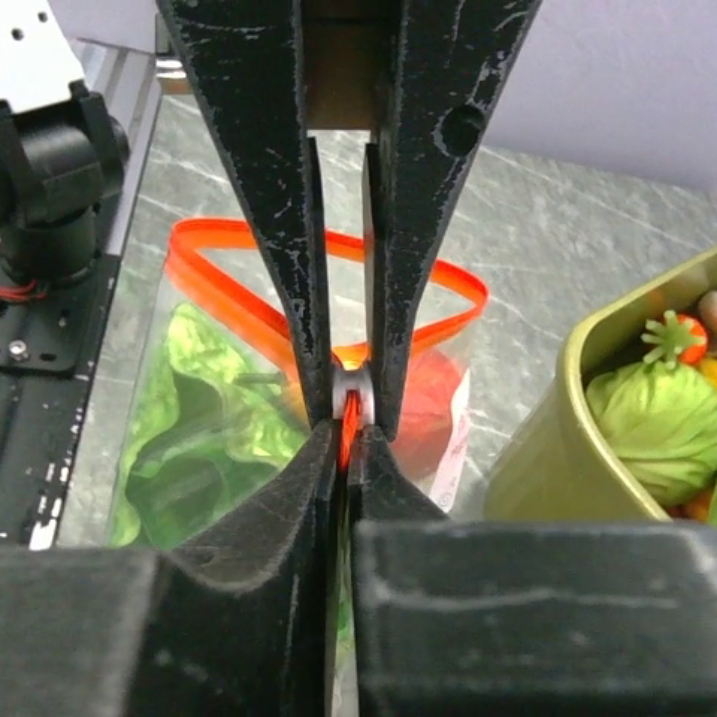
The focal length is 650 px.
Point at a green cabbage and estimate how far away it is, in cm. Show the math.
Location: (659, 411)
Endpoints: (629, 366), (707, 485)
Size in pixels = sqrt((707 - 629)^2 + (485 - 366)^2) = 142 px
Real size ≈ 8.9 cm
Depth = focal length * real size / size in pixels = 650 * 8.9 / 142 = 40.7 cm
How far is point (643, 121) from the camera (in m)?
0.76
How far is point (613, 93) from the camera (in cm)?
72.2
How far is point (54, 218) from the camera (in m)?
0.39
